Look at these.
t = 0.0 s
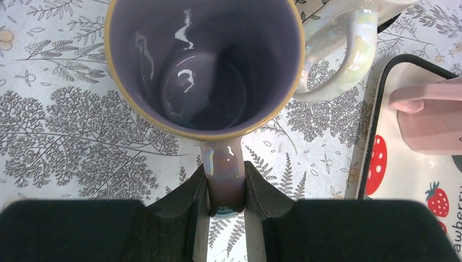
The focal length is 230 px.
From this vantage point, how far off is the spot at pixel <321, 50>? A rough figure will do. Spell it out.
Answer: seven inches
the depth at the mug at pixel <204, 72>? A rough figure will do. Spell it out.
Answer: six inches
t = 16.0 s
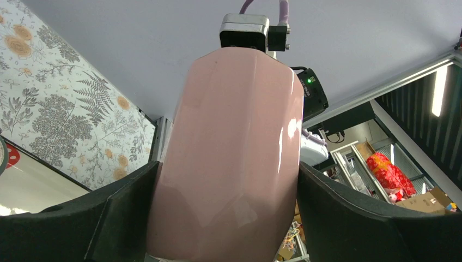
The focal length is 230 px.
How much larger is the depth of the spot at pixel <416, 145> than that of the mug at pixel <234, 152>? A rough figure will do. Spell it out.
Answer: one hundred forty-one inches
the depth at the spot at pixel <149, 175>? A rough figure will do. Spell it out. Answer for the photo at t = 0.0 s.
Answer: eight inches
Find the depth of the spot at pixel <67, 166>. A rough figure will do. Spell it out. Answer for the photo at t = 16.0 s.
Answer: sixteen inches
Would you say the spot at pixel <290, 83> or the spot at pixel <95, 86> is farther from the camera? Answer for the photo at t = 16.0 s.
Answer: the spot at pixel <95, 86>
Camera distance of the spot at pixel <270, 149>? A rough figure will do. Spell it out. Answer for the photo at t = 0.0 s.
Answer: nine inches
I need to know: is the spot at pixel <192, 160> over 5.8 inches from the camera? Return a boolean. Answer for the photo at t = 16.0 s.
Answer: false
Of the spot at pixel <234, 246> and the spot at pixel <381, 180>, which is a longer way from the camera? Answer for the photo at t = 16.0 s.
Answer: the spot at pixel <381, 180>
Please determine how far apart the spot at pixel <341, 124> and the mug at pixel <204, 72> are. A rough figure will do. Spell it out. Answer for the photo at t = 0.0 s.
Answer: seven inches
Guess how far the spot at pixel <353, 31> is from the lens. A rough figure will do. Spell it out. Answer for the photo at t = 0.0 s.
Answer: five inches
